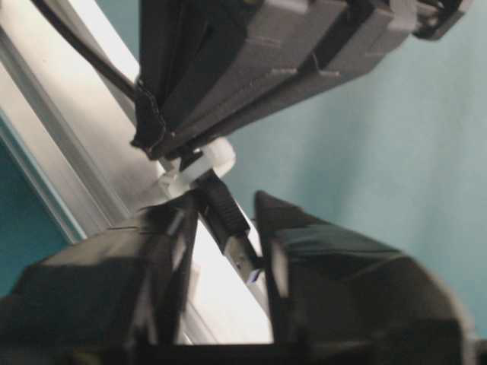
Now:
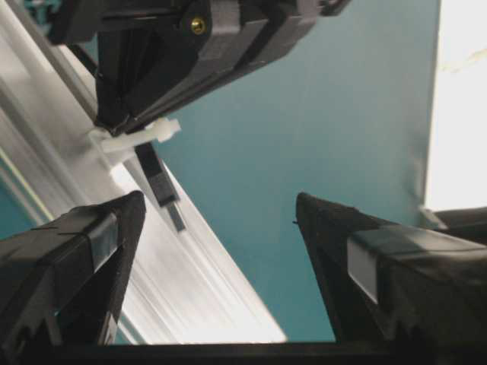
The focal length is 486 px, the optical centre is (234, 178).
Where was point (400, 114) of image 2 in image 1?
out of view
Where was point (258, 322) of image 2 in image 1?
out of view
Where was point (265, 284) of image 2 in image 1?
out of view
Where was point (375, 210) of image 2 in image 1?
out of view
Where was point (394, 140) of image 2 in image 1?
out of view
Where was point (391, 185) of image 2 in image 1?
out of view
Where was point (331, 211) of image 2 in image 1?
on the gripper
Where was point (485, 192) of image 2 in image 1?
out of view
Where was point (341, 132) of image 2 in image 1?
out of view
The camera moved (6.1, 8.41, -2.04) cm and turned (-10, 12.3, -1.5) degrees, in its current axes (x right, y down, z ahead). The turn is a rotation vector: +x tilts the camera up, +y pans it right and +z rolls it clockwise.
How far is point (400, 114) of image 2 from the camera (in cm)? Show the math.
Match in image 1: out of view, so can't triangulate
Depth by eye ≈ 38.7 cm
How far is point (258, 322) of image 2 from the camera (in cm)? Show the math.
Match in image 1: out of view, so can't triangulate
Depth by eye ≈ 24.3 cm
